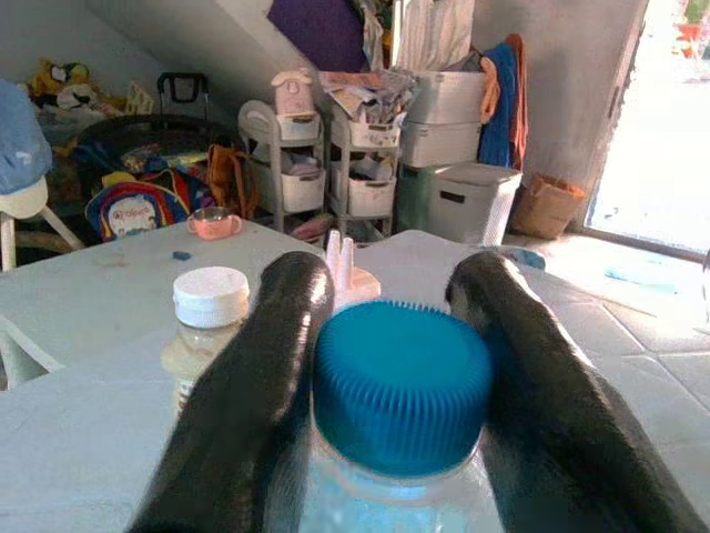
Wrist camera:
Are the camera and the surface at (447, 248) more than 29 cm apart? Reply YES or NO.

YES

Say the depth of the blue cap at pixel (402, 384).

The blue cap at pixel (402, 384) sits about 6.8 cm away.

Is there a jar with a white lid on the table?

Yes, a jar with a white lid is standing on the table.

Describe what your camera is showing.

Two dark gripper fingers are on either side of a bottle with a ridged blue cap at a pale table, with a white-lidded jar nearby and storage carts, bins, bags and toys in the background.

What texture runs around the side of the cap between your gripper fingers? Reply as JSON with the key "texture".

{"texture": "vertical ridges"}

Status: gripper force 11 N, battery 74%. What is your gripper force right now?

My gripper force is 11 N.

